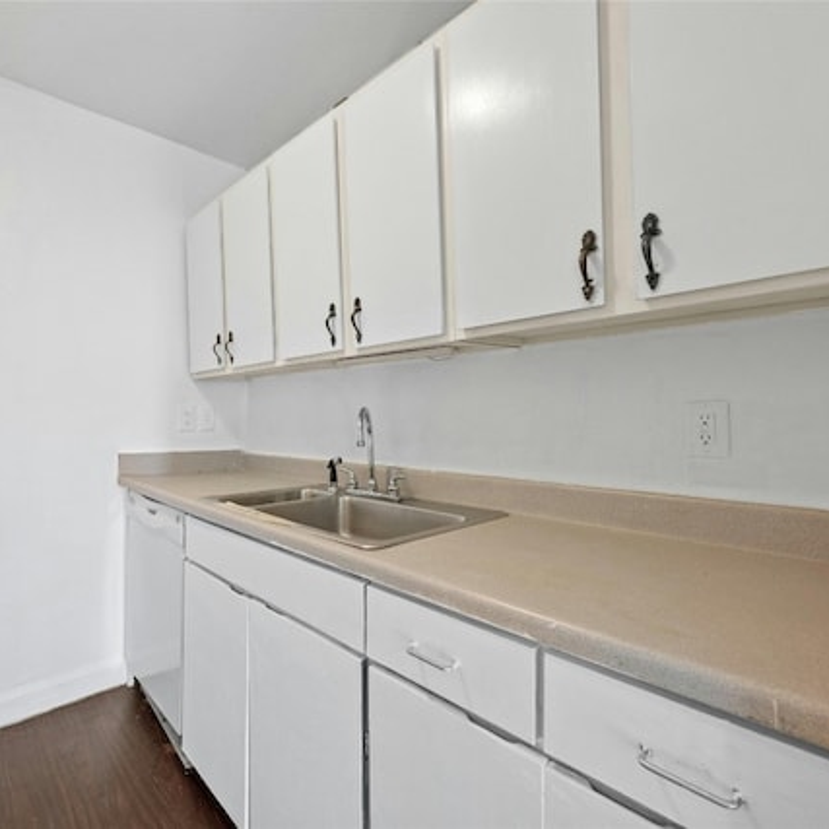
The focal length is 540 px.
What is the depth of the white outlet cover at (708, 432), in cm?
113.1
